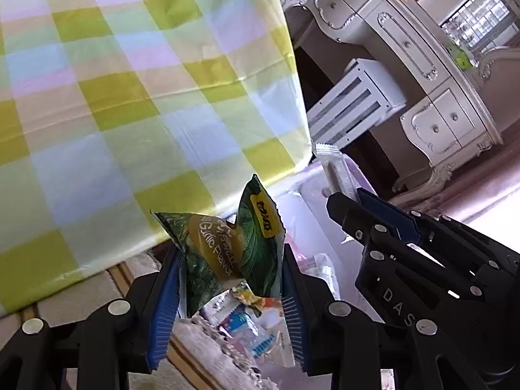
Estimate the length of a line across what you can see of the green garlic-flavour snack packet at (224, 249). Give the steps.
Physical span ≈ 3.9 cm
Edges: (185, 262), (284, 230)
Span in the image = √((284 − 185)² + (262 − 230)²) = 104 px
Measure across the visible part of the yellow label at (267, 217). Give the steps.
Physical span ≈ 1.8 cm
Edges: (259, 193), (274, 236)
Span in the image = √((274 − 259)² + (236 − 193)²) = 46 px
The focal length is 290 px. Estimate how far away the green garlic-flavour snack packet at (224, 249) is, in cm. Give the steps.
Distance from the camera = focal length × physical span ÷ span in the image = 290 × 3.9 ÷ 104 = 10.9 cm
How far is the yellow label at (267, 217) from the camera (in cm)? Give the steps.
Distance from the camera = focal length × physical span ÷ span in the image = 290 × 1.8 ÷ 46 = 11.3 cm
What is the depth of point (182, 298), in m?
0.107
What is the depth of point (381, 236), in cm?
12.9
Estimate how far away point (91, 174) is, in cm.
18.7
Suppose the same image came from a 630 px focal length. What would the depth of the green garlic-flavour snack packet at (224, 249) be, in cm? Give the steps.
Distance from the camera = focal length × physical span ÷ span in the image = 630 × 3.9 ÷ 104 = 23.6 cm
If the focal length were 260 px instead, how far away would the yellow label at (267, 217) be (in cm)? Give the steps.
Distance from the camera = focal length × physical span ÷ span in the image = 260 × 1.8 ÷ 46 = 10.2 cm
